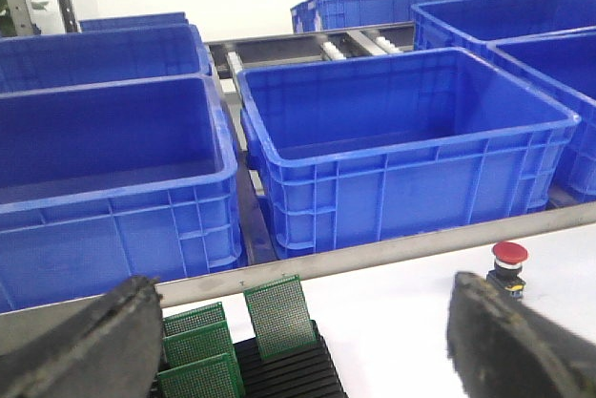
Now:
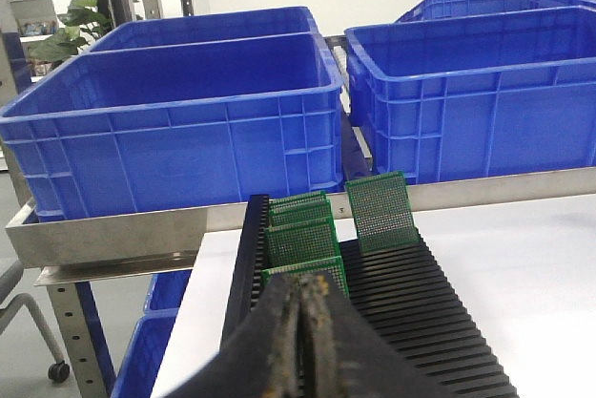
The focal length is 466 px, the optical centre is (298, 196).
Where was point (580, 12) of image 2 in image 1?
[459, 56]
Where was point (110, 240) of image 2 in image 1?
out of view
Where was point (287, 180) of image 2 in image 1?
[183, 261]
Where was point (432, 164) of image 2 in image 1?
[328, 232]
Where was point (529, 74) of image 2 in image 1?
[413, 153]
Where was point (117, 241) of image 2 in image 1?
out of view
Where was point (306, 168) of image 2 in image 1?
[203, 249]
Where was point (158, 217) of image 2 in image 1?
[40, 311]
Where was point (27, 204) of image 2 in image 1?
out of view
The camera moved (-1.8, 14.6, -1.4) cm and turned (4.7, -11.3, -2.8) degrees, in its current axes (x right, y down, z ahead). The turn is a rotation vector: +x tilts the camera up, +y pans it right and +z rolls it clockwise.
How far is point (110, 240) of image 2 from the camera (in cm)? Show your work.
Match in image 1: out of view, so can't triangulate
Estimated depth ≈ 62.9 cm
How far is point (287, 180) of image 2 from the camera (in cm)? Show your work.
Match in image 1: (183, 261)
Lens distortion: small
Corrected for the turn = (183, 261) rotated by (-4.7, 11.3, 2.8) degrees = (272, 295)
Disparity in y = 295 − 180 = 115 px
Pixels from centre = 295 − 196 = 99 px
Depth = (focal length × move down − pixels from centre × move ahead) ÷ disparity = (466 × 14.6 − 99 × (-1.4)) ÷ 115 = (6803.6 − (-138.6)) ÷ 115 = 6942.2 ÷ 115 = 60.4 cm
